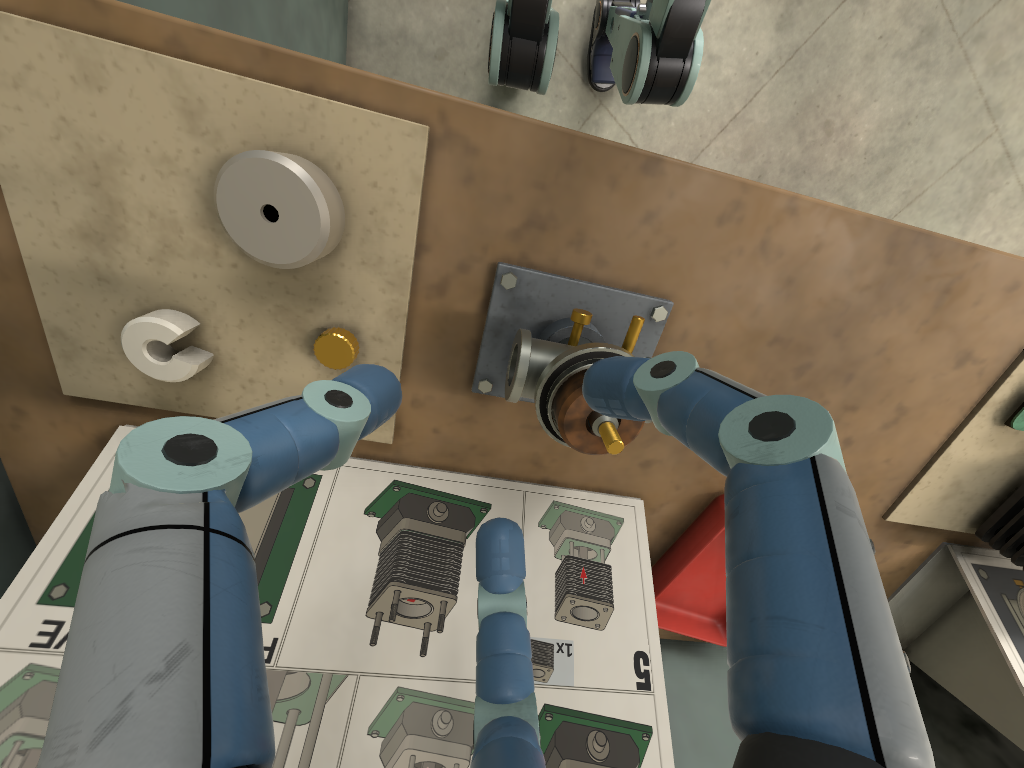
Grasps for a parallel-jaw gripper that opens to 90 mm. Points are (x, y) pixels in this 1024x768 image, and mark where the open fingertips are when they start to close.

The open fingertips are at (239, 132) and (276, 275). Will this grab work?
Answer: Yes

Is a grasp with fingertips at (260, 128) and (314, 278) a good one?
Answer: Yes

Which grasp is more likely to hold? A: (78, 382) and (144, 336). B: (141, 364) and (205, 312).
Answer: B

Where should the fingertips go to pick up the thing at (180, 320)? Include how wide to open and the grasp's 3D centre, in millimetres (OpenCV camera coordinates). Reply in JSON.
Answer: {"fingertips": [[132, 298], [211, 384]], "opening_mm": 67, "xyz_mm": [-225, -27, 267]}

